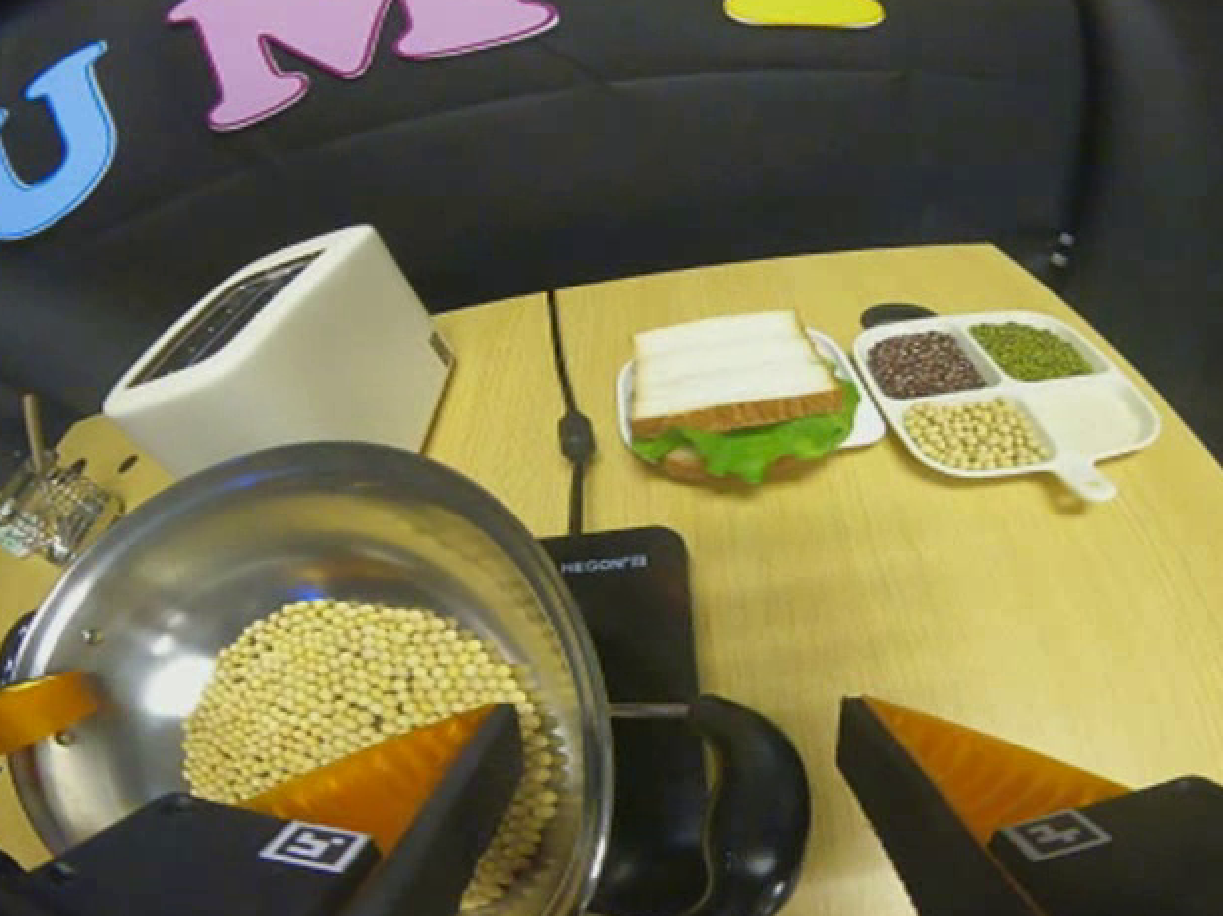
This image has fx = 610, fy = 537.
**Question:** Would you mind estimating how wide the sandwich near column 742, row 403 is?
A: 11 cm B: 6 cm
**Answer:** A: 11 cm

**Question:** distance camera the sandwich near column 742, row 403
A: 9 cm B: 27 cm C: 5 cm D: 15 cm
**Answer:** B: 27 cm

